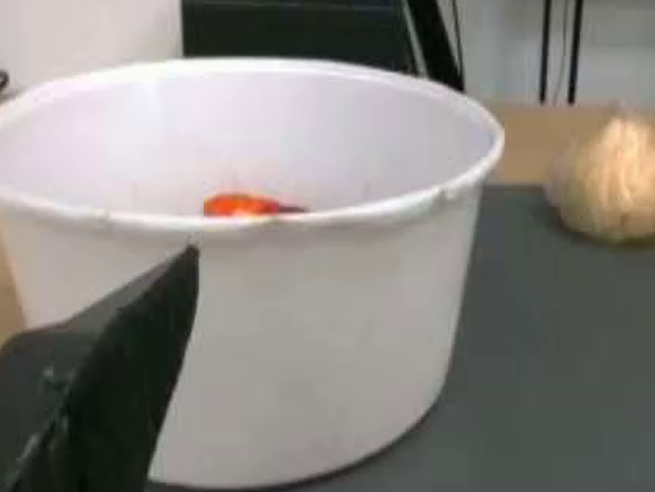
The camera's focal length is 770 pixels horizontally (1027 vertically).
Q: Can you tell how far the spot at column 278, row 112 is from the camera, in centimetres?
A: 45.3 centimetres
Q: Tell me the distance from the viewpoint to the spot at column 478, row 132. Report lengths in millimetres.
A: 363 millimetres
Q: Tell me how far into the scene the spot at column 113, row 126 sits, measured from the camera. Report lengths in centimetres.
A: 42.1 centimetres
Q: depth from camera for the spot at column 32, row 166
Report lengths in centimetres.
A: 37.3 centimetres
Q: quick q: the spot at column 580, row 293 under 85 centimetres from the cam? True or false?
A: True
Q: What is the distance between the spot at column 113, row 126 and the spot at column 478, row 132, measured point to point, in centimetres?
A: 19.3 centimetres
